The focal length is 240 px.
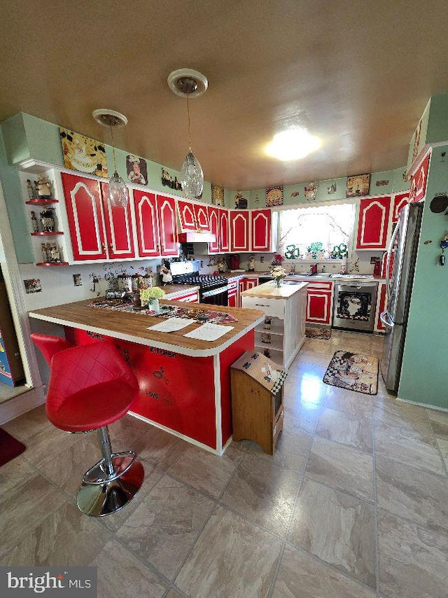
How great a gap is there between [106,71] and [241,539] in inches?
110

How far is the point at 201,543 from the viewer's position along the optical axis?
1.21 metres

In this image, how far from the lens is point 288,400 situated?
2.33 m

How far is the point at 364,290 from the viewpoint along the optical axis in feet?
12.5

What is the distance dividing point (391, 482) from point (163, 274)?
3215 mm

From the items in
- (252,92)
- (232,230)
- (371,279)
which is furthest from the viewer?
(232,230)

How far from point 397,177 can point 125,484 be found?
502 cm

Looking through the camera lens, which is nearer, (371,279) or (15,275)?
(15,275)

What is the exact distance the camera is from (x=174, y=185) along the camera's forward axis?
3.48 metres

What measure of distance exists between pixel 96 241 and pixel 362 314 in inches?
157

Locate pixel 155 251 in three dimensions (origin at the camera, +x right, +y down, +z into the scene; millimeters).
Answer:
(-920, -630, 3160)

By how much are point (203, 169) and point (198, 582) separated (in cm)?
395

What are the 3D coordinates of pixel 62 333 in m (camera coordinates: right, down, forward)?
(-1.71, 0.37, 2.51)

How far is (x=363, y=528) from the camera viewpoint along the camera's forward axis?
1.25 meters

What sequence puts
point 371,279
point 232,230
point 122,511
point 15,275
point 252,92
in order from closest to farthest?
point 122,511 < point 252,92 < point 15,275 < point 371,279 < point 232,230

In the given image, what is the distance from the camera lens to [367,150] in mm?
2883

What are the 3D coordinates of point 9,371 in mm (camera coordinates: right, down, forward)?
(-2136, 721, 2357)

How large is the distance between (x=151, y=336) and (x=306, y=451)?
1.40 m

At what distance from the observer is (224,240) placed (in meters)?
4.79

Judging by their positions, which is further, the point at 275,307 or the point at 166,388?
the point at 275,307

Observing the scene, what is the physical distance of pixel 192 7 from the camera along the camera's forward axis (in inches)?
42.9

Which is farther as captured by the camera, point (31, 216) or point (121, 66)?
point (31, 216)

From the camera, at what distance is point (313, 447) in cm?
176
